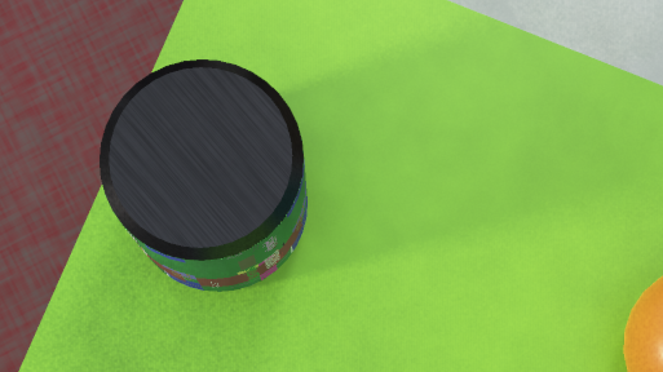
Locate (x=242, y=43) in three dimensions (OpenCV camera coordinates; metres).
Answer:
(-0.038, -0.061, 0.731)

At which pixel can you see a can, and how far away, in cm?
(207, 173), 61.0 cm

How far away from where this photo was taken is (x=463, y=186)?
0.721m

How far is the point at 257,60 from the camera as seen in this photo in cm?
73.0

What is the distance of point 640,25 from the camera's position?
96.8 centimetres

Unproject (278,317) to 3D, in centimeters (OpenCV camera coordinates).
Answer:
(-2.2, 5.5, 71.1)

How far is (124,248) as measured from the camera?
0.716 meters

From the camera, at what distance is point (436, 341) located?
709 millimetres

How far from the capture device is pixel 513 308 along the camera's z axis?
712 millimetres

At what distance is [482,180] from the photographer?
0.721m

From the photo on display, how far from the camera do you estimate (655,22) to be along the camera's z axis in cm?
96.8
